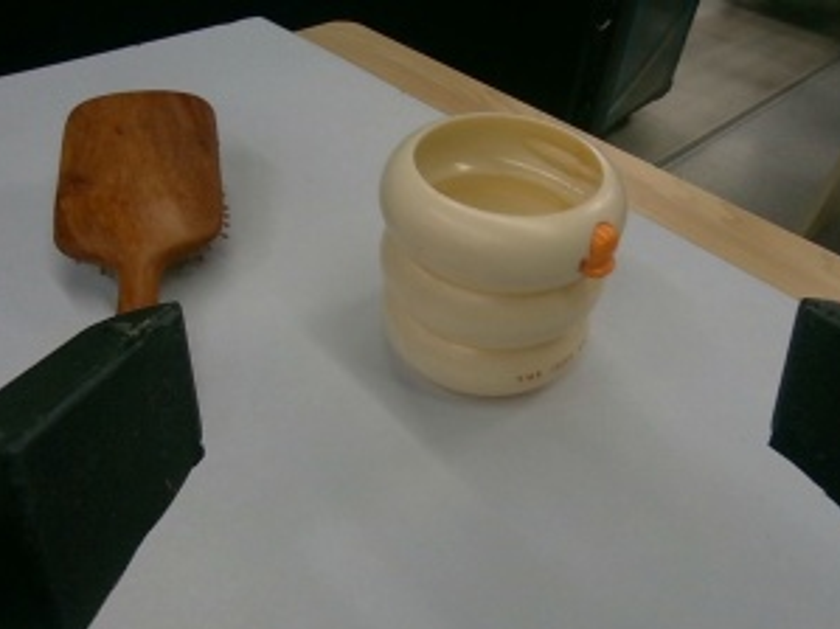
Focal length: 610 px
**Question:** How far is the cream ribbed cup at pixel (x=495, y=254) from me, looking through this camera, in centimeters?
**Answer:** Looks like 22.4 cm.

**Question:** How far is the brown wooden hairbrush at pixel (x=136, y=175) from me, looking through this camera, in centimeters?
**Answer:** Looks like 31.5 cm.

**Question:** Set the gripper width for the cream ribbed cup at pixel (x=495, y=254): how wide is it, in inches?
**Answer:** Probably around 3.8 in.

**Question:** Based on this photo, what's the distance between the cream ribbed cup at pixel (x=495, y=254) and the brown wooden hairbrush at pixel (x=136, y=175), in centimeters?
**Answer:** Roughly 20.7 cm in a straight line.

